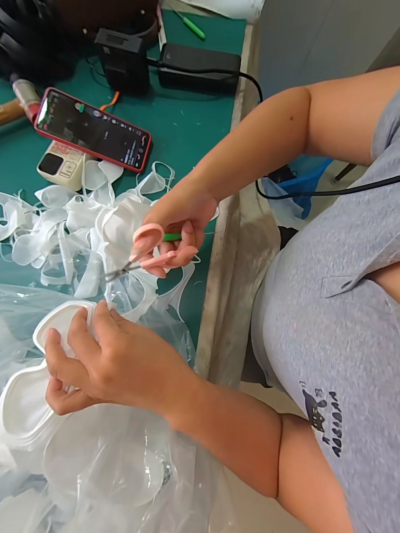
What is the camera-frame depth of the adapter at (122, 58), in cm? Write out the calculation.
Opposite edges: (116, 31), (135, 96)
Real size parallel to the image plane ≈ 12.0 cm
Size in pixels = sqrt((135 - 116)^2 + (96 - 31)^2) = 68 px
Focal length ≈ 210 px
Distance = focal length * real size / size in pixels = 210 * 12.0 / 68 = 37.1 cm
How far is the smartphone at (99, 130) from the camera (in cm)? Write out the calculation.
Opposite edges: (39, 107), (148, 154)
Real size parallel to the image plane ≈ 20.0 cm
Size in pixels = sqrt((148 - 39)^2 + (154 - 107)^2) = 119 px
Distance = focal length * real size / size in pixels = 210 * 20.0 / 119 = 35.3 cm
